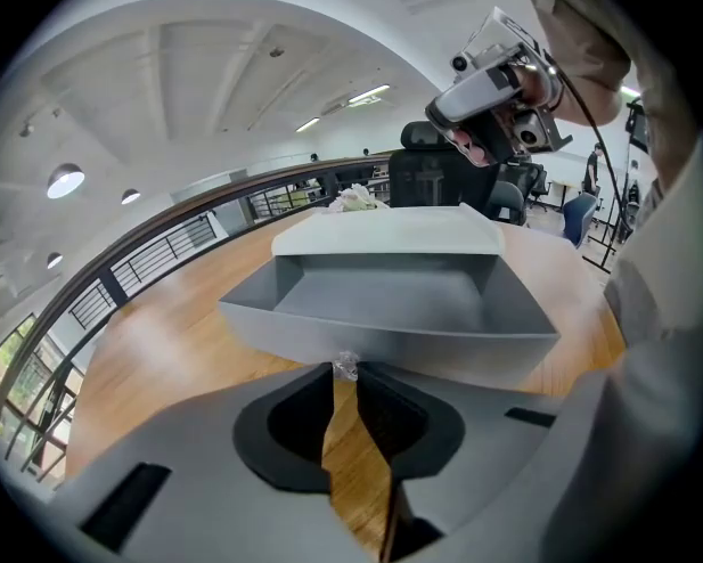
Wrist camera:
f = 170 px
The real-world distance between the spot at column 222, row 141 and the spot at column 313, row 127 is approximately 330.1 centimetres.
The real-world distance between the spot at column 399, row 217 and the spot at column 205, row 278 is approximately 44.6 centimetres.
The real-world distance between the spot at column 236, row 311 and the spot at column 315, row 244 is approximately 10.0 centimetres.
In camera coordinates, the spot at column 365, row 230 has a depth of 18.6 centimetres.
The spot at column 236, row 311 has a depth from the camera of 13.5 centimetres.
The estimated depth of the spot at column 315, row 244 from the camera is 17.2 centimetres.
